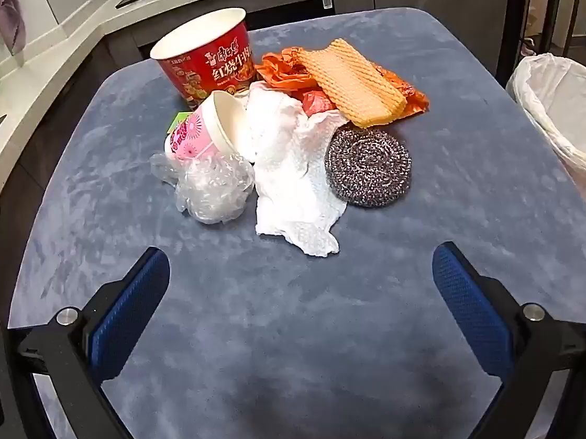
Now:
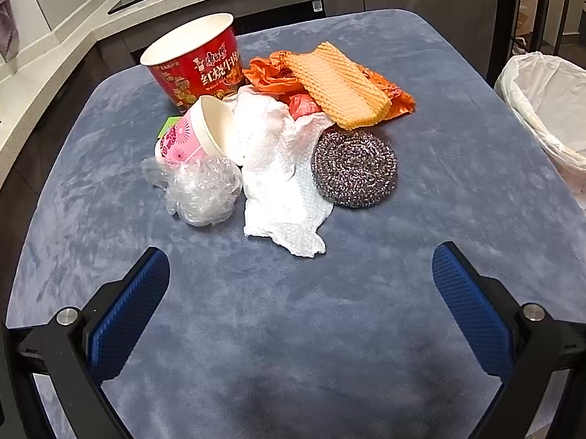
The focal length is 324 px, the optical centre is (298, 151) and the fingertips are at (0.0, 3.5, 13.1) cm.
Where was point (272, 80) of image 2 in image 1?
[285, 76]
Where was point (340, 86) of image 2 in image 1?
[354, 83]
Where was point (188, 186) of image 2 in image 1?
[199, 182]
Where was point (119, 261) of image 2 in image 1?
[126, 259]
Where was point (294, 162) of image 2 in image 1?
[307, 160]
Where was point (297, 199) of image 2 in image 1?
[310, 197]
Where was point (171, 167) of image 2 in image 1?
[181, 163]
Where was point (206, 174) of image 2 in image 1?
[218, 171]
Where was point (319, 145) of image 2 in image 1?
[333, 143]
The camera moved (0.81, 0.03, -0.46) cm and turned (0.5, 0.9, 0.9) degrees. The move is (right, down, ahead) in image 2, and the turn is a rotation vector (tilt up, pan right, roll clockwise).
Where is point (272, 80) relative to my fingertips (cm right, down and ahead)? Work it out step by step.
In image 1: (285, 76)
Lens distortion: small
Corrected for the turn = (285, 76) rotated by (-0.5, -0.9, -0.9) degrees = (279, 79)
Shift in x = 279 - 272 = 7 px, too small to triangulate
Depth ~ 36.3 cm
Right of the camera = (x - centre x) * depth / focal length = (272 - 298) * 36.3 / 324 = -2.9 cm
Down from the camera = (y - centre y) * depth / focal length = (80 - 151) * 36.3 / 324 = -8.0 cm
Offset = (right, down, depth) - fingertips = (-2.9, -8.0, 36.3) - (0.0, 3.5, 13.1) = (-2.9, -11.5, 23.2) cm
Between the fingers? no
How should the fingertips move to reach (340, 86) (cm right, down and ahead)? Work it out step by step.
In image 1: (354, 83)
Lens distortion: small
Corrected for the turn = (354, 83) rotated by (-0.5, -0.9, -0.9) degrees = (348, 85)
Shift in x = 348 - 340 = 8 px, too small to triangulate
Depth ~ 33.4 cm
Right of the camera ~ 4.5 cm
Down from the camera ~ -6.9 cm
Offset = (right, down, depth) - fingertips = (4.5, -6.9, 33.4) - (0.0, 3.5, 13.1) = (4.5, -10.4, 20.3) cm
Between the fingers? no
